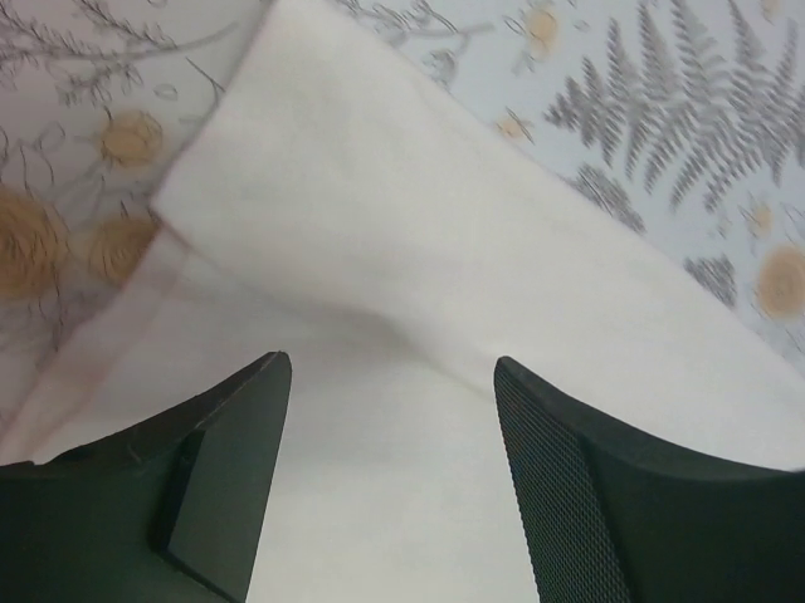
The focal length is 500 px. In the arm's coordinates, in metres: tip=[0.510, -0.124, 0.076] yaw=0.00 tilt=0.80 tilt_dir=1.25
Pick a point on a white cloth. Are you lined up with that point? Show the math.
White cloth: at (404, 251)
Spot straight below the gripper: (348, 334)
Error right in the image ≈ 0.023 m
Error up in the image ≈ 0.034 m
Image right, in the arm's axes = (cos(yaw), sin(yaw)) = (cos(0.00), sin(0.00)) = (1.000, 0.000)
Image up, in the arm's axes = (-sin(yaw), cos(yaw)) = (0.000, 1.000)
Move = error right × image right + error up × image up = 0.023 × (1.000, 0.000) + 0.034 × (0.000, 1.000) = (0.023, 0.034) m
Target = tip + move = (0.510, -0.124) + (0.023, 0.034) = (0.533, -0.090) m
Length of the move = √(0.023² + 0.034²) = 0.041 m
Lined up (within 0.02 m)? 0.041 ≥ 0.02, so no
